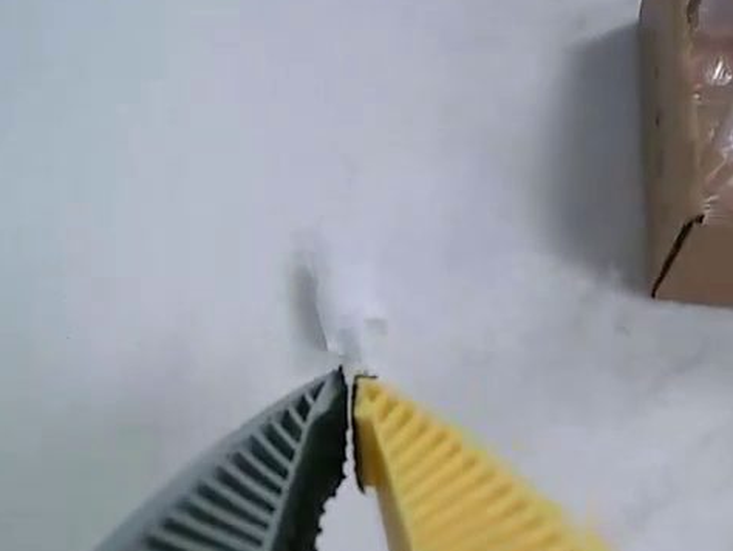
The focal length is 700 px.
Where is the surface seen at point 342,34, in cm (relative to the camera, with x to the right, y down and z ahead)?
(-1.1, -11.0, 31.6)

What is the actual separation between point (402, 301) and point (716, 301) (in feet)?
0.345

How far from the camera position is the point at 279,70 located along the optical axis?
1.010 ft

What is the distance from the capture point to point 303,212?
0.268m

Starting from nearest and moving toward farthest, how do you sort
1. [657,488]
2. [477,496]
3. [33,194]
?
[477,496] → [657,488] → [33,194]

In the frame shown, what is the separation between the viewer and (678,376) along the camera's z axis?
0.734ft

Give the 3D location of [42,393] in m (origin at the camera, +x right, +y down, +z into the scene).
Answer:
(-0.108, 0.039, 0.238)

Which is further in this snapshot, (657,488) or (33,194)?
(33,194)

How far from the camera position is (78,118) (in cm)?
30.1

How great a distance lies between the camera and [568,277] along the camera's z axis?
0.245 m

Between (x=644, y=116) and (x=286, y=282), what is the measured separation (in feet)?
0.510

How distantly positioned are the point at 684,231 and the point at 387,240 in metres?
0.102

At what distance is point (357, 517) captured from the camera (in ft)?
0.698

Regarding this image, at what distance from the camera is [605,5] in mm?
310

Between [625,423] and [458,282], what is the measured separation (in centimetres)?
7.2

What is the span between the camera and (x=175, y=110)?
0.982ft

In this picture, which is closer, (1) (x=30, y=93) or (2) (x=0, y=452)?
(2) (x=0, y=452)

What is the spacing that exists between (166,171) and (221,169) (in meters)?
0.022

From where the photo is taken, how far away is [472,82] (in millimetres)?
294

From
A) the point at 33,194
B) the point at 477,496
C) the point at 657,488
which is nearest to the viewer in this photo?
the point at 477,496

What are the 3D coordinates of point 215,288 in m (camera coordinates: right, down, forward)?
(-0.054, 0.005, 0.254)

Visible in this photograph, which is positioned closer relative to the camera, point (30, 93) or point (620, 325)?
point (620, 325)
